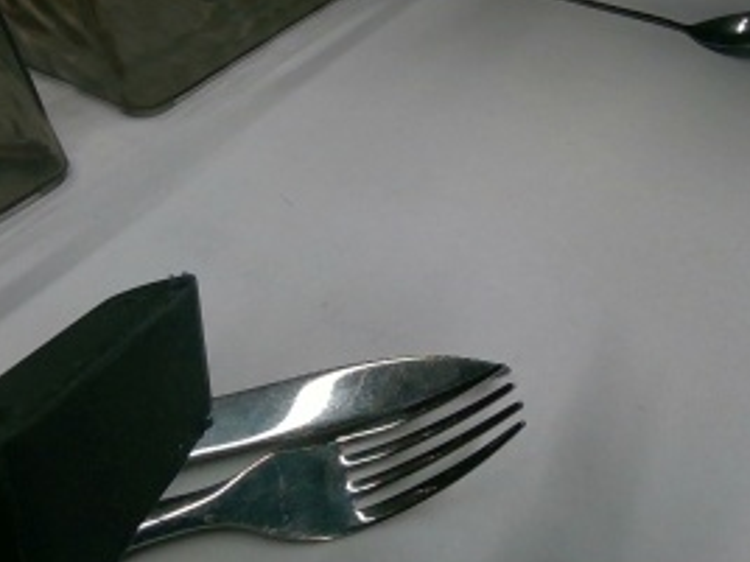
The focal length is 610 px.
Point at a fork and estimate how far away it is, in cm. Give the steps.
Location: (292, 499)
Edges: (316, 445), (343, 536)
Span in the image = √((343 - 316)² + (536 - 445)²) = 95 px
Physical span ≈ 2.1 cm
Distance = focal length · physical span / span in the image = 610 · 2.1 / 95 = 13.5 cm
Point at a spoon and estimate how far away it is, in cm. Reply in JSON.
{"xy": [743, 32], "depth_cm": 28.8}
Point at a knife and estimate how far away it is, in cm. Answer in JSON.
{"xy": [292, 412], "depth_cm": 14.7}
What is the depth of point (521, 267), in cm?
18.9
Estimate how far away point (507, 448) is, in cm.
14.9
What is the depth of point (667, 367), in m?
0.169
